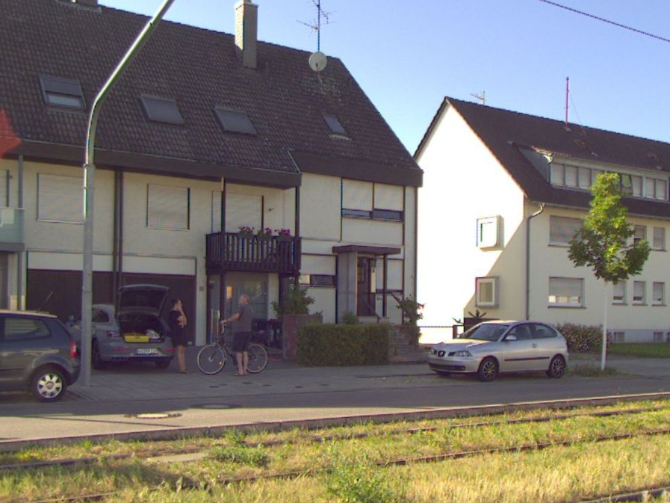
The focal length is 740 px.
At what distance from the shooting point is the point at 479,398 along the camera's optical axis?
36.8ft

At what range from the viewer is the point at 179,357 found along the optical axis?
17.1 meters

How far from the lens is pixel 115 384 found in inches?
527

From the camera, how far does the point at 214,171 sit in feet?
78.8

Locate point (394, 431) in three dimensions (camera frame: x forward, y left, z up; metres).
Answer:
(8.36, -0.66, -1.98)

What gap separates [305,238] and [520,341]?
33.2 ft

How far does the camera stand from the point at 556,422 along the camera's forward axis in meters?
9.52

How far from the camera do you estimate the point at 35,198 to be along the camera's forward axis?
21199 mm

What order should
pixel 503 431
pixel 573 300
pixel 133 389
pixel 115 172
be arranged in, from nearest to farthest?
pixel 503 431 < pixel 133 389 < pixel 115 172 < pixel 573 300

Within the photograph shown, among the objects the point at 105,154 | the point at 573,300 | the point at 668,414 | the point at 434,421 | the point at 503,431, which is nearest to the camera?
the point at 503,431

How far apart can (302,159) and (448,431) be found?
61.1 feet

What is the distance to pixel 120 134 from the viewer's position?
22011mm

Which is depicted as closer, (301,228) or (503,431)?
(503,431)

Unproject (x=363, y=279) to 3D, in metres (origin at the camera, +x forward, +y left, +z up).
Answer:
(27.82, -1.02, -1.05)

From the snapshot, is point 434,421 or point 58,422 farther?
point 434,421

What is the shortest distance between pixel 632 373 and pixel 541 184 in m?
15.6

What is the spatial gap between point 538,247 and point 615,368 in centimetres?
1323

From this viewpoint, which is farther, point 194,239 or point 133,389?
point 194,239

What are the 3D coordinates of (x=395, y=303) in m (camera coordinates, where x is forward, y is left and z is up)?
(28.74, -2.31, -1.93)

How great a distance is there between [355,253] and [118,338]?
13037 mm

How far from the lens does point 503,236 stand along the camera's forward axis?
3340 cm

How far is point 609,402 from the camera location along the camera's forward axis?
12092 millimetres

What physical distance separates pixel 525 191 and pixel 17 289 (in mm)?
21107
